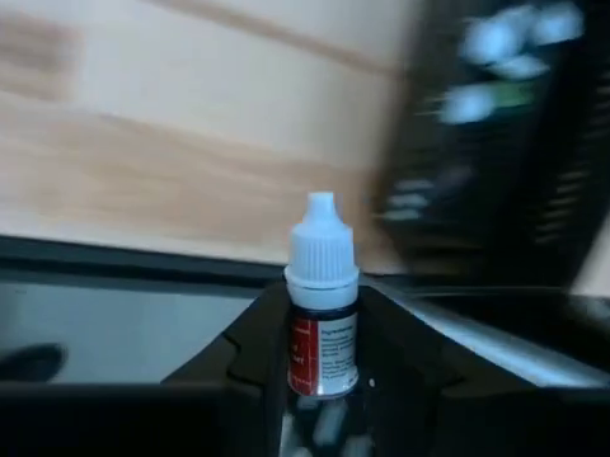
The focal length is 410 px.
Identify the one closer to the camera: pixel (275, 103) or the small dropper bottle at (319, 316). small dropper bottle at (319, 316)
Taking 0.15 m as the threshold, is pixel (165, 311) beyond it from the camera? yes
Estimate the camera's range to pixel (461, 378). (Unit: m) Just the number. 0.061
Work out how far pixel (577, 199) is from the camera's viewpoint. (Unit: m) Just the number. 0.210
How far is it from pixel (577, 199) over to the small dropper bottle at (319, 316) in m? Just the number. 0.180
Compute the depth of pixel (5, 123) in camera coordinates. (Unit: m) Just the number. 0.142
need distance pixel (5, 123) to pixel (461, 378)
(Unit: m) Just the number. 0.164
